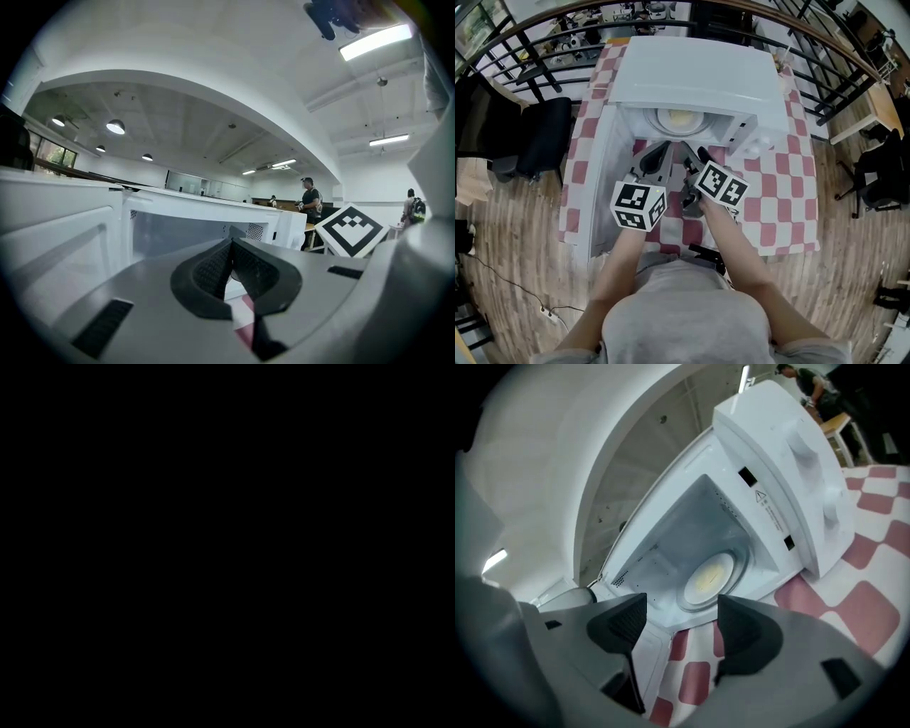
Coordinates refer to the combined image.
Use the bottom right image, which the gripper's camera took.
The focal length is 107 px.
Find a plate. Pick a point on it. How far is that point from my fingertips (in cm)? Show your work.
Where the fingertips would meet: pixel (676, 594), depth ≈ 10.7 cm
Plate: pixel (709, 574), depth ≈ 28.4 cm
Ahead = object depth − fingertip depth = 28.4 − 10.7 = 17.7 cm
Right of the fingertips ≈ 7.7 cm
Down from the fingertips ≈ 3.0 cm
Distance = √(ahead² + right² + down²) = √(17.7² + 7.7² + 3.0²) = 19.5 cm
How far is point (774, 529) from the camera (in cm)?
10.9
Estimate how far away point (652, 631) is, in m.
0.213
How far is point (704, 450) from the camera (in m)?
0.094
